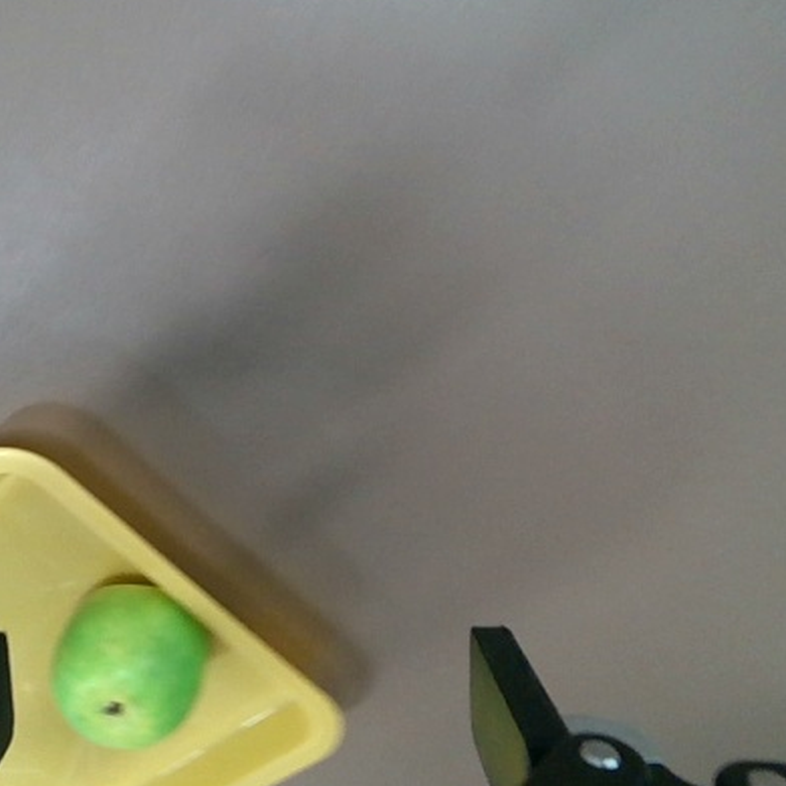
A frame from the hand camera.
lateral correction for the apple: Left
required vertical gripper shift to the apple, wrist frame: Down 12 cm
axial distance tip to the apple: 21 cm
